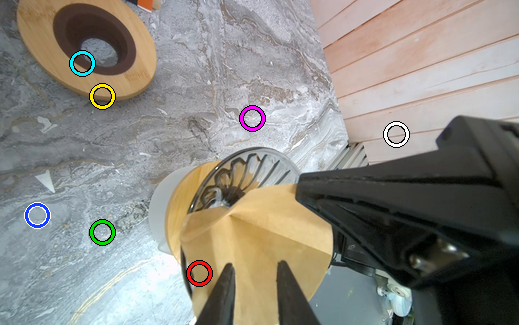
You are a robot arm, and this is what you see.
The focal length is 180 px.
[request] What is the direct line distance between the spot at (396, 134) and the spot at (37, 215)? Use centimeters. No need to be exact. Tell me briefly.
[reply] Roughly 69 centimetres.
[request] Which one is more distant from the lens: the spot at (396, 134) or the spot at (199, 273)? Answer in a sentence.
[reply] My answer is the spot at (396, 134).
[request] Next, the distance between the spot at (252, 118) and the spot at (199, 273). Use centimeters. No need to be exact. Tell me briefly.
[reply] Straight line: 26 centimetres.
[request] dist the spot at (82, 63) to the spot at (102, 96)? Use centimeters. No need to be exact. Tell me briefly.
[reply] Around 3 centimetres, point to point.
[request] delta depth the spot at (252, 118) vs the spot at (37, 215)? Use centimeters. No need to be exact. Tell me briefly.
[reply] Around 16 centimetres deeper.
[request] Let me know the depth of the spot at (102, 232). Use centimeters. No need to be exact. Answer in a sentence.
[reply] That's 19 centimetres.
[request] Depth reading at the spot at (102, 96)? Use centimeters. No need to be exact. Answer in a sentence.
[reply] That's 17 centimetres.
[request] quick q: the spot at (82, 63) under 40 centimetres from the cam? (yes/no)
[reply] Yes
